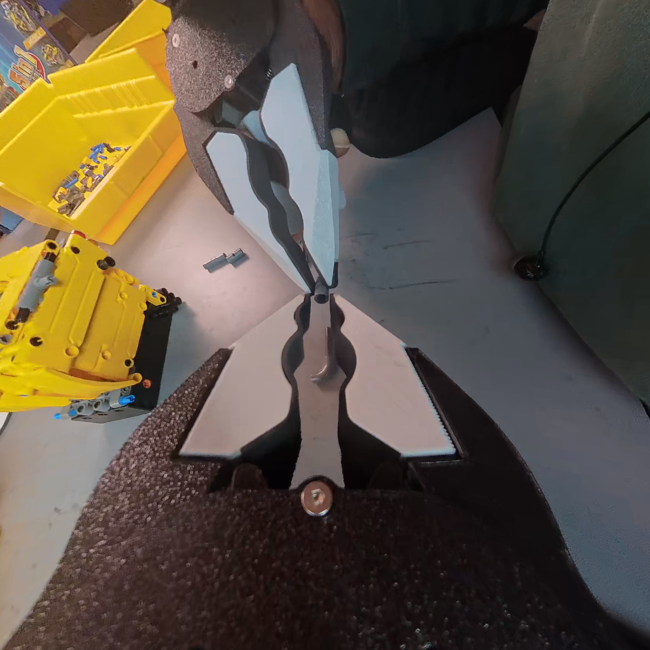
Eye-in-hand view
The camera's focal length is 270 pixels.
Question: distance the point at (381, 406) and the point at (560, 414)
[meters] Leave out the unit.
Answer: 0.119

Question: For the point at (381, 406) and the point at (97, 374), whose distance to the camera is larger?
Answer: point at (97, 374)

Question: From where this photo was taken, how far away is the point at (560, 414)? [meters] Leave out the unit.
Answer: 0.135

